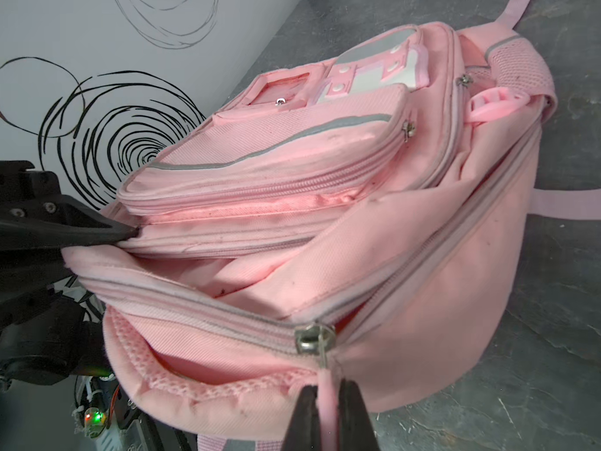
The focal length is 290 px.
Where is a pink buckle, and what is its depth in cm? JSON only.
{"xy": [494, 103], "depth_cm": 17.0}
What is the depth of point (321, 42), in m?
0.543
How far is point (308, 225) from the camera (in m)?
0.148
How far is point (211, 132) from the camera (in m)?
0.274
